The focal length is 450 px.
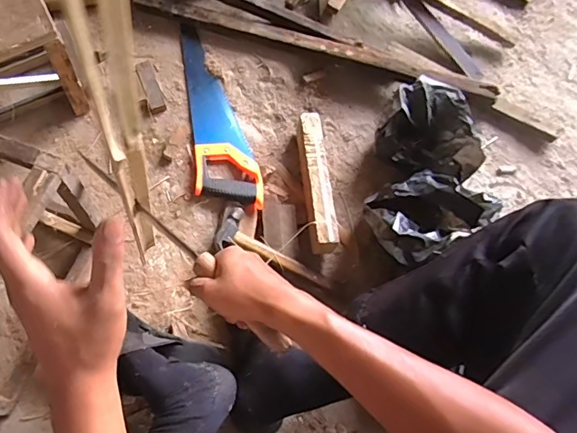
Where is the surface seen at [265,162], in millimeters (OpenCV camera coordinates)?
(-50, -104, 869)

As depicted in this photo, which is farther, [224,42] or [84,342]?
[224,42]

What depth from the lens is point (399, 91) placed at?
32.54 inches

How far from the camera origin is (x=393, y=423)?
41.0 centimetres

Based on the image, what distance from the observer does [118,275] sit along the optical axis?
287 mm

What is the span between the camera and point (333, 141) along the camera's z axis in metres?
0.916

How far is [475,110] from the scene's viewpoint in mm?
979

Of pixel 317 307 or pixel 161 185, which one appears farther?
pixel 161 185

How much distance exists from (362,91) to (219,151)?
14.10 inches

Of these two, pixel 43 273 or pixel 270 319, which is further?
pixel 270 319

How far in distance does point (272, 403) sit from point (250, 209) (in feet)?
1.057

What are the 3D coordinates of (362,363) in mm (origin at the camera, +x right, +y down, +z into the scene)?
(59, 126, 413)

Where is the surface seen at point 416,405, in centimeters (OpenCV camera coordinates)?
(9.8, 15.2, 39.8)

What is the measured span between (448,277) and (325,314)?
0.200 meters

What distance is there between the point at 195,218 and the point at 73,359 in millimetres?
509

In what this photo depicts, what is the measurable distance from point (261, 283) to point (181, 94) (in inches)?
21.41

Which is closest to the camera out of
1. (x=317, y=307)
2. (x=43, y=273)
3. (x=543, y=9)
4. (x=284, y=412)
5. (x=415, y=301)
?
(x=43, y=273)

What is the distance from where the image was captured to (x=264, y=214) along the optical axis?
0.816 metres

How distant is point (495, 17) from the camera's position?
3.561 feet

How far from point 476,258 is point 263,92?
52.9 centimetres

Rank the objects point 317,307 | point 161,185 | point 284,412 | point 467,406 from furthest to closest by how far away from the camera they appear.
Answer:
point 161,185 > point 284,412 > point 317,307 > point 467,406

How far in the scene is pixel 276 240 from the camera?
80.7cm

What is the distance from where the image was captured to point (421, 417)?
396mm
